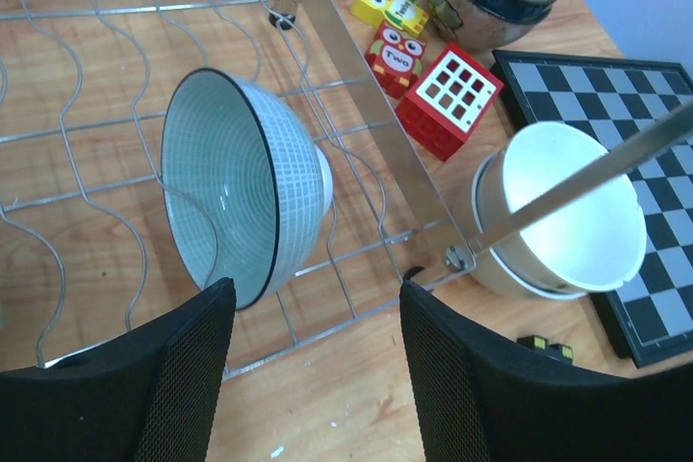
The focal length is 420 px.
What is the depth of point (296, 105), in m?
0.343
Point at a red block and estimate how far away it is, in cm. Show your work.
Pixel: (445, 103)
Endpoints: (418, 79), (475, 125)
Size in pixels = √((475 − 418)² + (125 − 79)²) = 73 px
Actual size ≈ 6.2 cm
Distance = focal length × actual size ÷ size in pixels = 420 × 6.2 ÷ 73 = 35.7 cm
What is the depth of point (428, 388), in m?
0.110
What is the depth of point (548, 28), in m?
0.500
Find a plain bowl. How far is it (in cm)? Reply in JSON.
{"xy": [241, 156], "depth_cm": 22.3}
